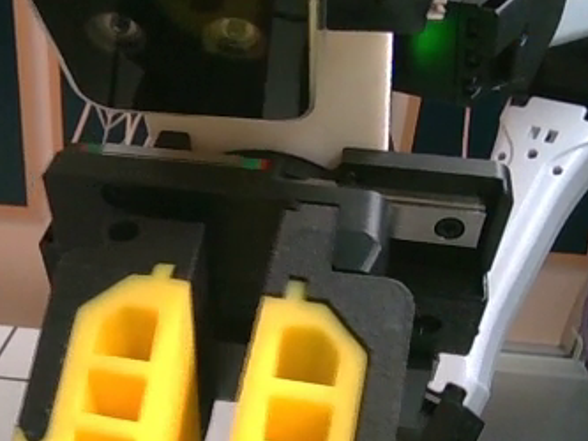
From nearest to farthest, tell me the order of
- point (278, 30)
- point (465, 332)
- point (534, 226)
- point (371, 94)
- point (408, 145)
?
point (278, 30)
point (371, 94)
point (465, 332)
point (534, 226)
point (408, 145)

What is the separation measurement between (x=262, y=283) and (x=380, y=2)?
2.53 inches

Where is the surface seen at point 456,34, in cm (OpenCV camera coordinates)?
(5.0, -5.7, 23.5)

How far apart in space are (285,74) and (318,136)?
3.5cm

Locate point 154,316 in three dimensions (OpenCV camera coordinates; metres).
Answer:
(-0.025, 0.017, 0.124)

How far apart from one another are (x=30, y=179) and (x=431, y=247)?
0.650 m

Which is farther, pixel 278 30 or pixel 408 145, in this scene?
pixel 408 145

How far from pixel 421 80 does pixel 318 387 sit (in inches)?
6.25

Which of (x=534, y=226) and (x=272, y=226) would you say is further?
(x=534, y=226)

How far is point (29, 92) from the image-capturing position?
693mm

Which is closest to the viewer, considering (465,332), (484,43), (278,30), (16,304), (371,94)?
(278,30)

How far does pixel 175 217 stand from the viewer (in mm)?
143

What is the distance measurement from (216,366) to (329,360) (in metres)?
0.052

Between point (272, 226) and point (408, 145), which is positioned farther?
point (408, 145)

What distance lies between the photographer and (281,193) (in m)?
0.138

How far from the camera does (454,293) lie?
155 mm

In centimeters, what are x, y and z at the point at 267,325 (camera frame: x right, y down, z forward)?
(-0.5, 1.8, 12.0)

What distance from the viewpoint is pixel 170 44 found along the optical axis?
0.115 m

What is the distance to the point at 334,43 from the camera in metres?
0.124

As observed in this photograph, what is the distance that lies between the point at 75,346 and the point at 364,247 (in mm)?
55

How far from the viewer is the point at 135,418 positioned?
0.393 ft

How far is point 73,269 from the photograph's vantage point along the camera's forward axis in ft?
0.417

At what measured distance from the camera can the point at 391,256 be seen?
0.160m
